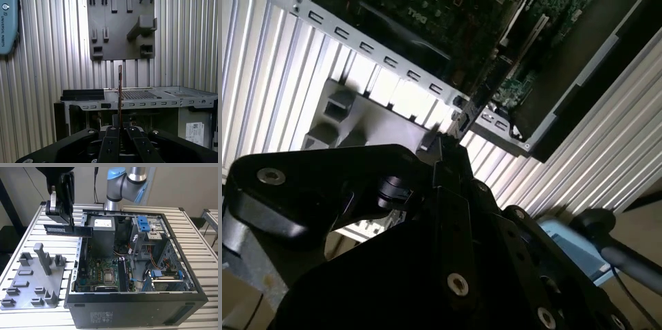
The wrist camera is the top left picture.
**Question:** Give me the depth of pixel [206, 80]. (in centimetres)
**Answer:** 45.1 cm

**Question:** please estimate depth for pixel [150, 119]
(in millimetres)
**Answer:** 442 mm

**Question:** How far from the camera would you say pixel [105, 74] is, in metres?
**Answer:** 0.427 m

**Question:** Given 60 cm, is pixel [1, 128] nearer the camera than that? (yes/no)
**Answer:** Yes

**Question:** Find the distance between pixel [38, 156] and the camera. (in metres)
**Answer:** 0.078 m

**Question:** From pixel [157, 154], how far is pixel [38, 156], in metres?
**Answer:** 0.069 m

